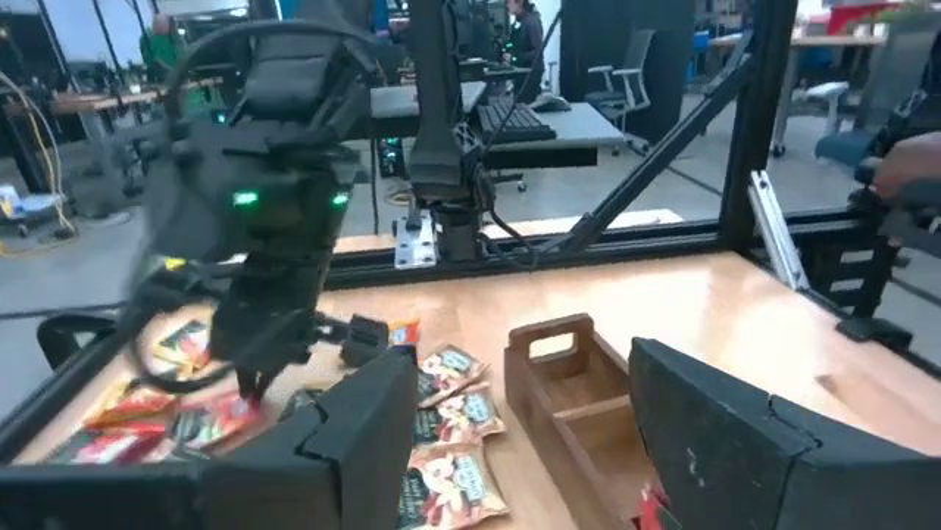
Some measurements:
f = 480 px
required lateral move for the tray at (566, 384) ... Right.
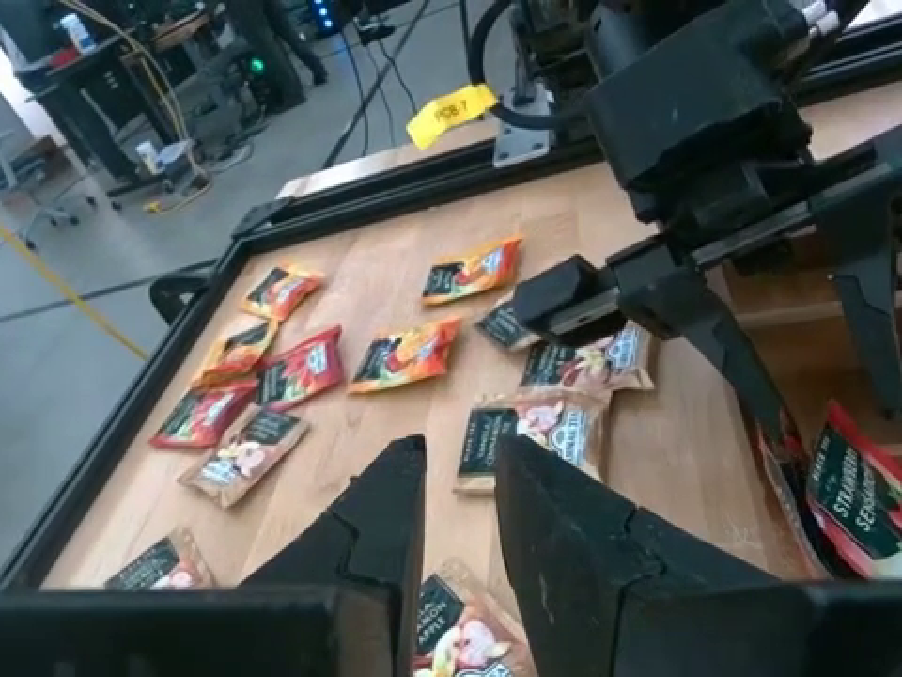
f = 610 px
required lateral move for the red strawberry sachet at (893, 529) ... Right.
